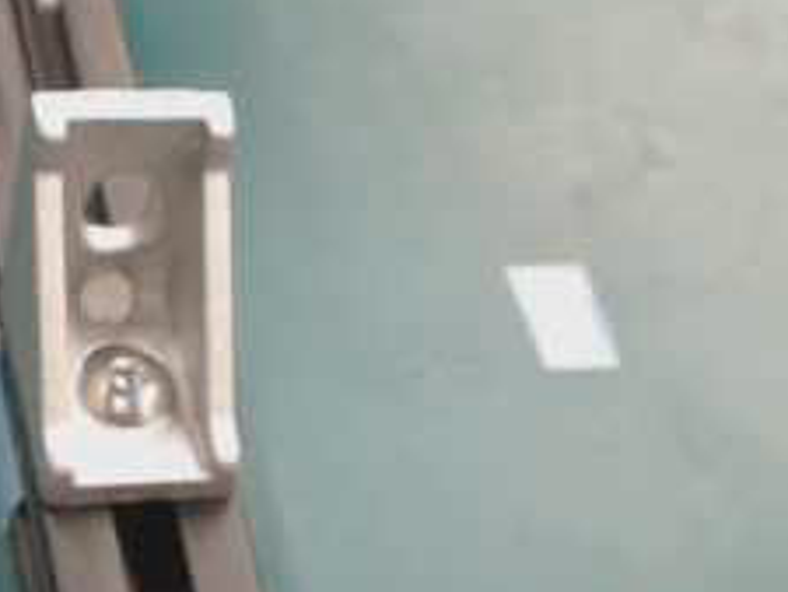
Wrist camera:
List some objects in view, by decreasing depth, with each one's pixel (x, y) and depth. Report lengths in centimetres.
1. white paper sticker: [558, 306]; 28.4 cm
2. silver metal corner bracket: [117, 303]; 21.5 cm

